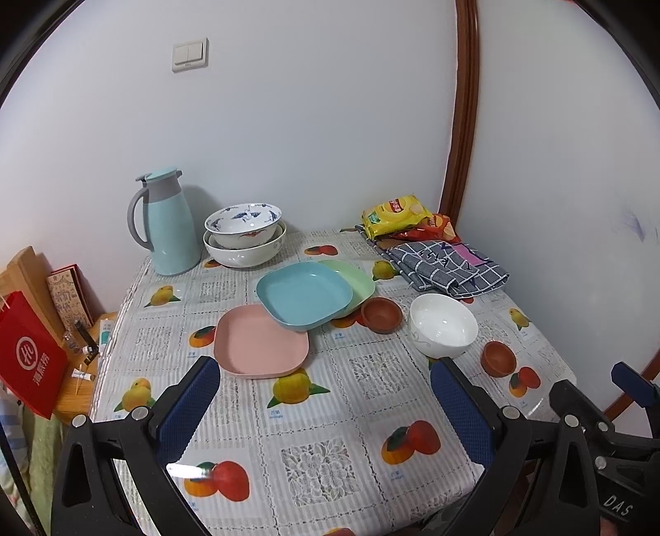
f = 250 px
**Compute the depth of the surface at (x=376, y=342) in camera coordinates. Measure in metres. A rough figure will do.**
0.40 m

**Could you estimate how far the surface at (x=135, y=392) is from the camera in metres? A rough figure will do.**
0.28 m

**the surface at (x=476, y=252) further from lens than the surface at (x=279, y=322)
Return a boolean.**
true

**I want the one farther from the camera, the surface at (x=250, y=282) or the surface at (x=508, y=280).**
the surface at (x=508, y=280)

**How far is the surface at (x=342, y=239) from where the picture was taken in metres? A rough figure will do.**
0.68 m

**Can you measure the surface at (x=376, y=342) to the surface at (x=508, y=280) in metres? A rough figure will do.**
0.52 m

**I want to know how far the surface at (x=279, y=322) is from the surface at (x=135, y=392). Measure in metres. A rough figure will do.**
0.26 m

